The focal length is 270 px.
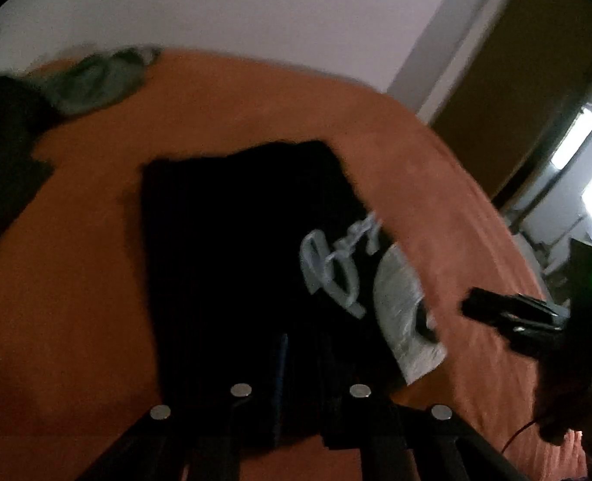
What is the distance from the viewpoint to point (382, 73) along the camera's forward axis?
2.939 ft

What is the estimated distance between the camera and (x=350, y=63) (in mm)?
867

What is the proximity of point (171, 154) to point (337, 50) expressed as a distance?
0.837 meters

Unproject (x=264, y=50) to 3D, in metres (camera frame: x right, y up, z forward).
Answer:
(-0.119, 0.712, 0.809)

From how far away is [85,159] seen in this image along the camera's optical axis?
0.290m

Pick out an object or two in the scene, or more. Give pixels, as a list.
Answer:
- folded black T-shirt (238, 244)
- brown wardrobe (520, 84)
- orange bed cover (65, 299)

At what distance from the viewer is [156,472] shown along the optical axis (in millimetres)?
41

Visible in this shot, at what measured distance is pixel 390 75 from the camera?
90.0cm

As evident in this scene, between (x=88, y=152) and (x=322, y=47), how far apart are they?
0.881 m

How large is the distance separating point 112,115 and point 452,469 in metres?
0.582

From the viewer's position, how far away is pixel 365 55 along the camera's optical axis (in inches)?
32.95

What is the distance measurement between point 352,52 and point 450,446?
1.120 m

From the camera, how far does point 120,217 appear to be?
24.9 cm

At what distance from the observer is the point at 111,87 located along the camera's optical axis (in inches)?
15.85

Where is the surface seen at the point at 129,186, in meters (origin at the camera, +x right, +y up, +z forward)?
(-0.204, 0.071, 0.281)
